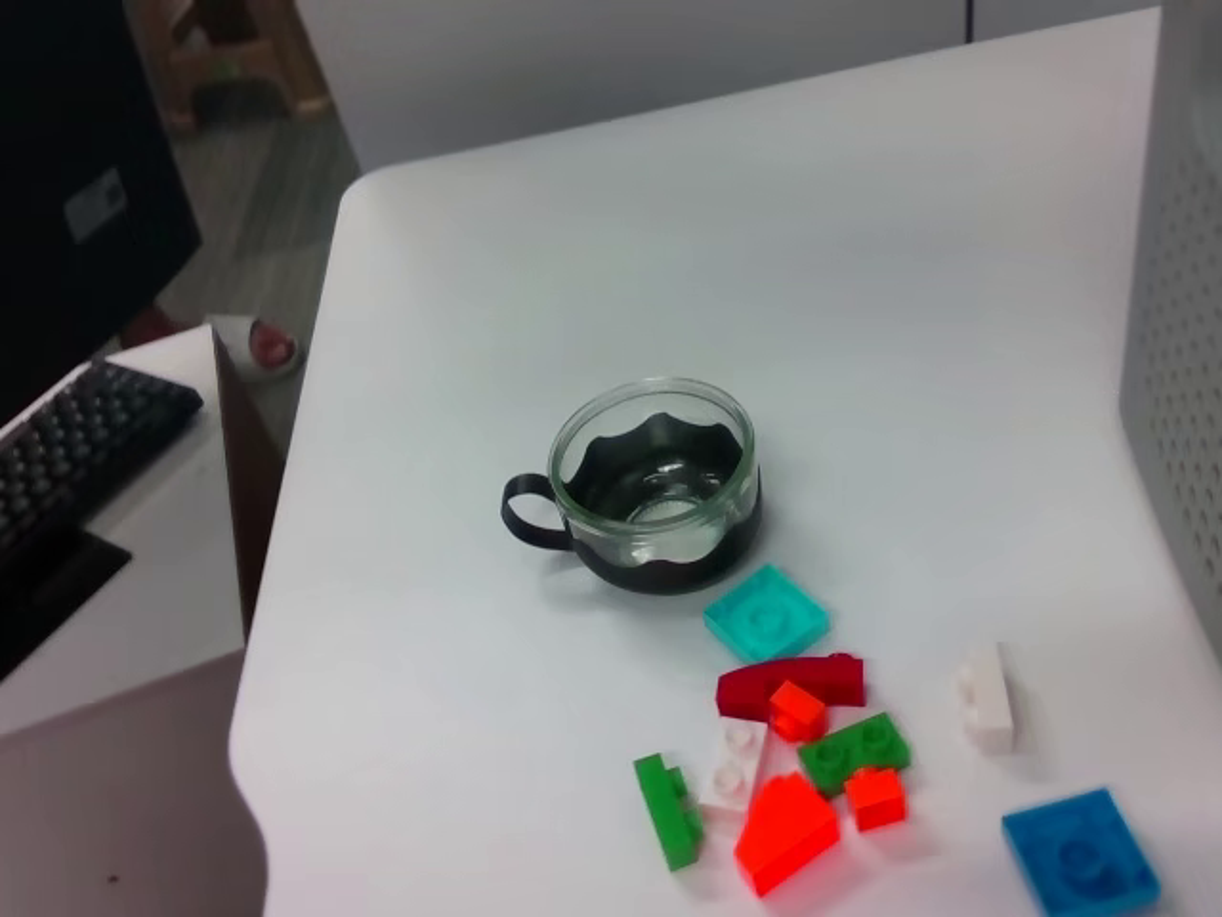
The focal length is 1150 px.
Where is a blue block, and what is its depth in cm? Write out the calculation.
Position in the image: (1083, 868)
Endpoints: (1030, 883), (1131, 833)
Apparent span = √((1131 − 1030)² + (883 − 833)²) = 113 px
Actual span ≈ 3.2 cm
Distance = focal length × actual span / apparent span = 1150 × 3.2 / 113 = 32.6 cm
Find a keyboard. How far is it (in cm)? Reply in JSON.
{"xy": [69, 457], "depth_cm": 83.6}
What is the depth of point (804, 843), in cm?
33.7
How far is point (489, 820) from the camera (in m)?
0.375
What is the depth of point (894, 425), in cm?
46.0
